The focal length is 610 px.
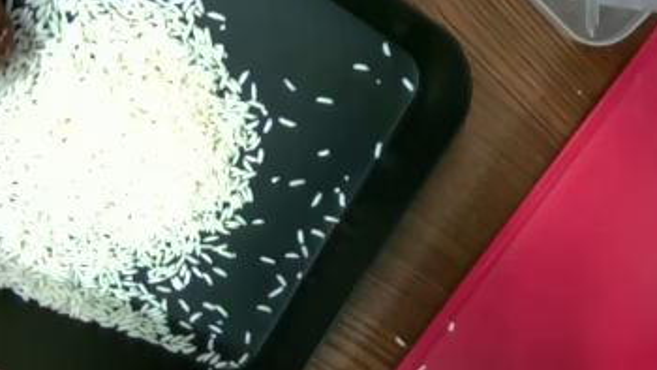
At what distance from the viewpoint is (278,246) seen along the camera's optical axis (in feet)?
0.884

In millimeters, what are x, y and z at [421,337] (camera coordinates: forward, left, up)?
(286, -45, -73)

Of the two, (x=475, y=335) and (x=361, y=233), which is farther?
(x=475, y=335)

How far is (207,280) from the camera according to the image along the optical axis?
0.270 meters

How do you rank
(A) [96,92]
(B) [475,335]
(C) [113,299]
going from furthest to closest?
1. (B) [475,335]
2. (C) [113,299]
3. (A) [96,92]

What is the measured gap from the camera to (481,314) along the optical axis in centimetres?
28.7

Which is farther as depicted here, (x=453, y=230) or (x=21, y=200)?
(x=453, y=230)

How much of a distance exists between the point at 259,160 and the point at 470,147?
92mm

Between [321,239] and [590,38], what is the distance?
145mm

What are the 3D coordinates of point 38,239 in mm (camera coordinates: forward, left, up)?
(258, 114, -22)

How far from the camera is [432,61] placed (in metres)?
0.242

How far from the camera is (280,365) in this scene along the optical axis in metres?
0.266

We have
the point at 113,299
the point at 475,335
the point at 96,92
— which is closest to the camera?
the point at 96,92

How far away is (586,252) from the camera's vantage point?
28.4 centimetres

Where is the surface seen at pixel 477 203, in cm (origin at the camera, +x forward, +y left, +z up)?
(27.5, -6.9, -0.9)

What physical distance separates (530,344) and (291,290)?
124 mm

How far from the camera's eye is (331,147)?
0.260 meters

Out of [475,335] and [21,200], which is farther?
[475,335]

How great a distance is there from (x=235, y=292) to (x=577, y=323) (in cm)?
17.0

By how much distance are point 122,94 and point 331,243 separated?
0.101 meters

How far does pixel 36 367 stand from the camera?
0.247m

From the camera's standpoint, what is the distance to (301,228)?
268 millimetres

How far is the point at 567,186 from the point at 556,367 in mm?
98
